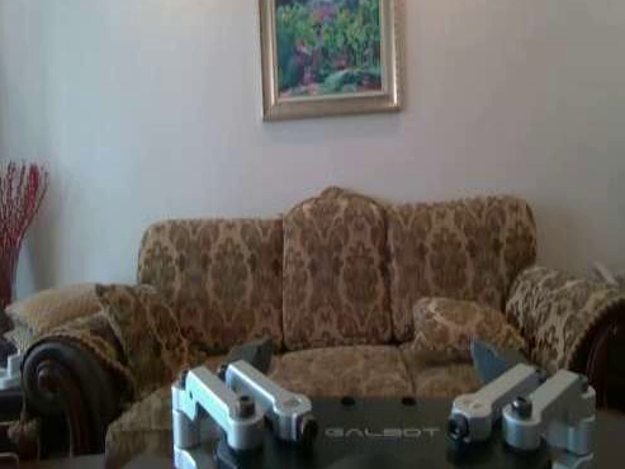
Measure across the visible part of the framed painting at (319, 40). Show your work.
Actual span ≈ 77.4 cm
Endpoints: (261, 43), (396, 37)
Span in pixels = sqrt((396 - 261)^2 + (43 - 37)^2) = 135 px
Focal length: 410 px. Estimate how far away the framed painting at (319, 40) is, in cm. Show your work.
Distance from the camera = focal length * actual span / span in pixels = 410 * 77.4 / 135 = 235.1 cm
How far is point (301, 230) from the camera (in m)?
2.099
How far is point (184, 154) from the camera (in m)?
2.364
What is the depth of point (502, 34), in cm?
235.3
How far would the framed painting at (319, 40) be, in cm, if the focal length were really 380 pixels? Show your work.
Distance from the camera = focal length * actual span / span in pixels = 380 * 77.4 / 135 = 217.9 cm
